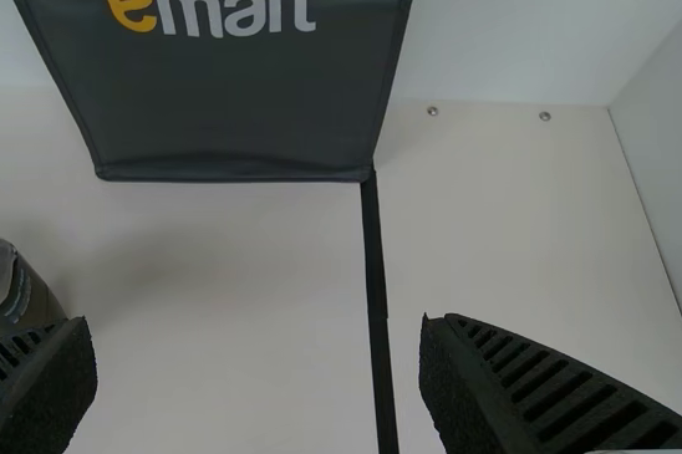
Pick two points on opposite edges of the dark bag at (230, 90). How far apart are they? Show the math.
True size ~ 28.7 cm
Edge pixels: (61, 90), (388, 90)
Size in pixels = 388 - 61 = 327 px
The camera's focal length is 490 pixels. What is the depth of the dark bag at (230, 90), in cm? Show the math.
Depth = focal length * true size / size in pixels = 490 * 28.7 / 327 = 43.0 cm
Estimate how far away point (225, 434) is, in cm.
41.7
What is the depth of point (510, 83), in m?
0.57
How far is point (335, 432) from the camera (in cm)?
42.2
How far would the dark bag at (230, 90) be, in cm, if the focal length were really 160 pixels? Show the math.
Depth = focal length * true size / size in pixels = 160 * 28.7 / 327 = 14.0 cm
